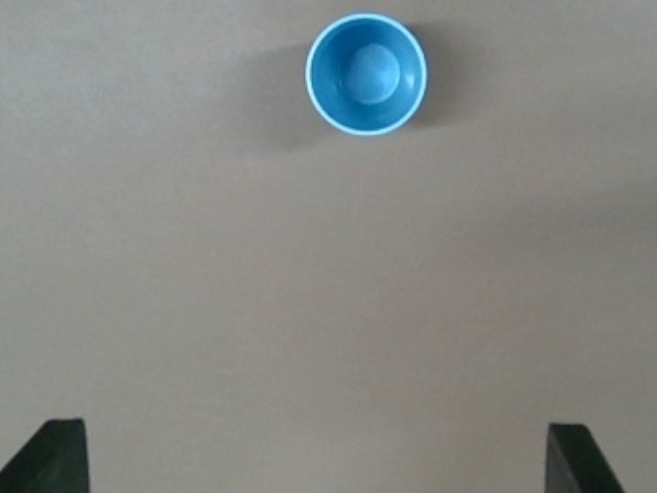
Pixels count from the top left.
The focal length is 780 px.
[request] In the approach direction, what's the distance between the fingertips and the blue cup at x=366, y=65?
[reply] Looks like 436 mm.
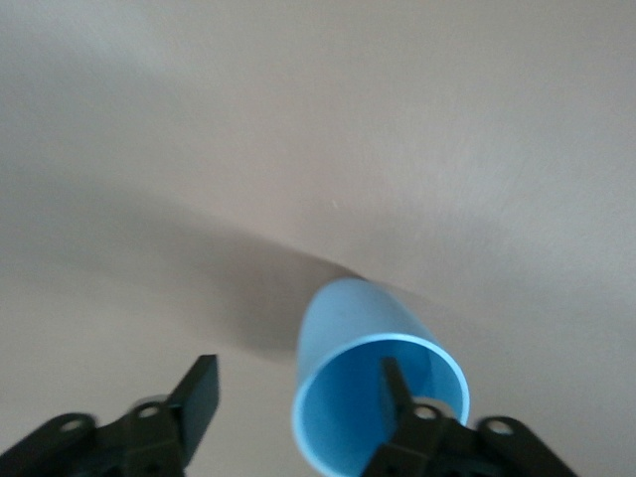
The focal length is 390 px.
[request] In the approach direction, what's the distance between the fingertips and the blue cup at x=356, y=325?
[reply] Looks like 6 mm.
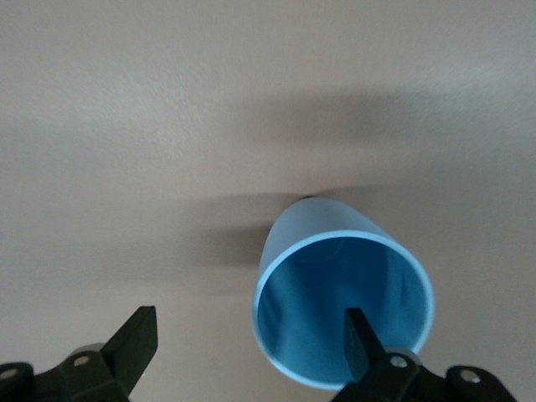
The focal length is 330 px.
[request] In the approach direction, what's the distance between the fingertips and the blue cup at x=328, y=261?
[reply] Looks like 70 mm.
